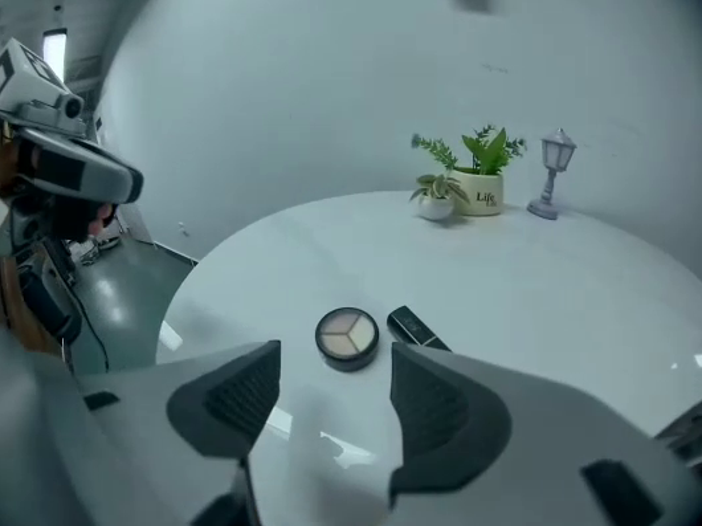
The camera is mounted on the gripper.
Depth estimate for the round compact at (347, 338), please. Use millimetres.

144 mm.

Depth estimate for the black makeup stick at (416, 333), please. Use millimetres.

135 mm.

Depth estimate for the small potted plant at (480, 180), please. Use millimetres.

313 mm.

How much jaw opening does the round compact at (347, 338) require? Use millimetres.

47 mm.

